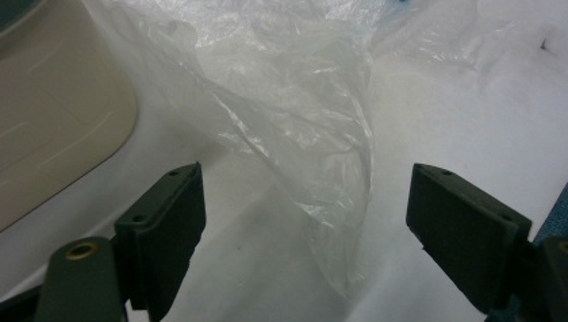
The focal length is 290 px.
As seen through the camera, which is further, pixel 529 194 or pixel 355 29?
pixel 355 29

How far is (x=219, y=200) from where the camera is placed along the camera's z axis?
132 millimetres

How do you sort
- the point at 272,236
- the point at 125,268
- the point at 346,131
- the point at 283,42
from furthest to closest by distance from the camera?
the point at 283,42 → the point at 346,131 → the point at 272,236 → the point at 125,268

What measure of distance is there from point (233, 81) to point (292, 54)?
3.9cm

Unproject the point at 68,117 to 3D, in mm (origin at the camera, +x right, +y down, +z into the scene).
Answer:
(-78, -16, 105)

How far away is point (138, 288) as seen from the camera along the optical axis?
2.53 inches

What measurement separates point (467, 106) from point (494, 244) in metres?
0.118

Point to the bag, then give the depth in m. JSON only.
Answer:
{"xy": [302, 126], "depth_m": 0.138}

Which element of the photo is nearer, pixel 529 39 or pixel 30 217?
pixel 30 217

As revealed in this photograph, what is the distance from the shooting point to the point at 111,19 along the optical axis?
16.7 centimetres

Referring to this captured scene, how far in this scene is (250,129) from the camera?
14.1 centimetres

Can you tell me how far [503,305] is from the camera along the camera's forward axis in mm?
66

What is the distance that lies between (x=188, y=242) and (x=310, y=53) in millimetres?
126

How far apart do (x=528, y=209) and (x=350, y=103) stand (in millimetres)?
97

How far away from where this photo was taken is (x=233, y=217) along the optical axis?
129mm

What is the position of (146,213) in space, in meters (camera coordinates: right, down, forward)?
(-0.031, 0.012, 0.067)

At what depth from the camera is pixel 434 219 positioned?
0.274ft

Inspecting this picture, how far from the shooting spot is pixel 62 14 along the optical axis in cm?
8.5
